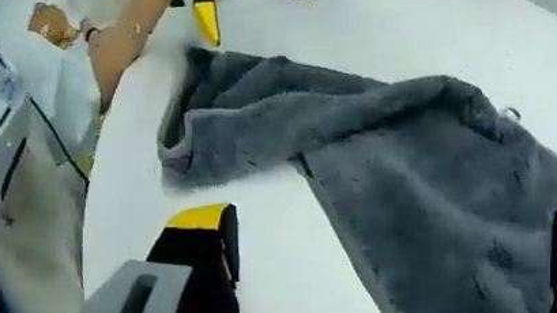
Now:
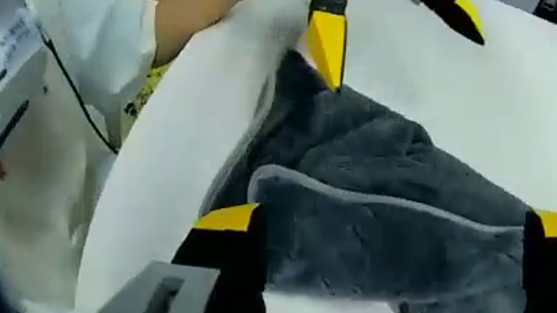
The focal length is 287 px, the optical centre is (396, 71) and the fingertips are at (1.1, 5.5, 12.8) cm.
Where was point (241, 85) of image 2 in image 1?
[168, 95]
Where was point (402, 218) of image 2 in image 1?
[281, 104]
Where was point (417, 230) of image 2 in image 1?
[292, 107]
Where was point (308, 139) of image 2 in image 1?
[212, 86]
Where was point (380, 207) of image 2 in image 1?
[266, 105]
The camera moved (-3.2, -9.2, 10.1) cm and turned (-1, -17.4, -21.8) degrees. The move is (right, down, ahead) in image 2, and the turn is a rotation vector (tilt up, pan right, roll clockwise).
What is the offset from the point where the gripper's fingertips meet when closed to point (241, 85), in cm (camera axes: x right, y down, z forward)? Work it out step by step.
Match in image 1: (168, 95)
Lens distortion: too large to triangulate
Depth ≈ 23.5 cm
Right of the camera ≈ -14.1 cm
Down from the camera ≈ 1.2 cm
Offset = (right, down, depth) - fingertips = (-14.1, 1.2, 23.5) - (1.1, 5.5, 12.8) = (-15.2, -4.3, 10.7) cm
If I closed now, would that point be between the fingertips? no
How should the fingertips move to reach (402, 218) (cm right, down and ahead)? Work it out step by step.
Match in image 1: (281, 104)
Lens distortion: too large to triangulate
Depth ≈ 16.2 cm
Right of the camera ≈ 0.4 cm
Down from the camera ≈ 9.1 cm
Offset = (right, down, depth) - fingertips = (0.4, 9.1, 16.2) - (1.1, 5.5, 12.8) = (-0.7, 3.6, 3.4) cm
If I closed now, would that point be between the fingertips? no
